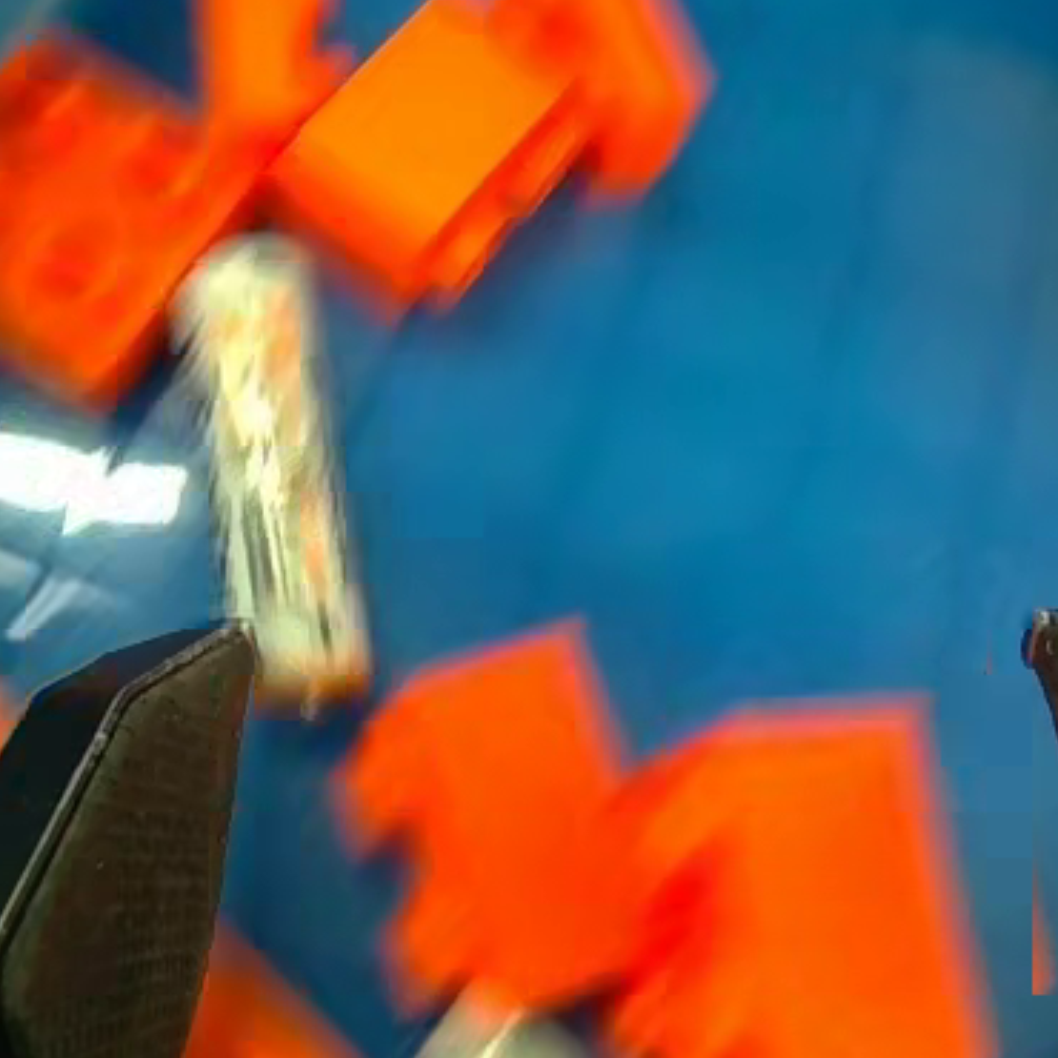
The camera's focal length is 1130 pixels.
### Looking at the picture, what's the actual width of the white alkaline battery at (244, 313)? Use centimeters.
1.4

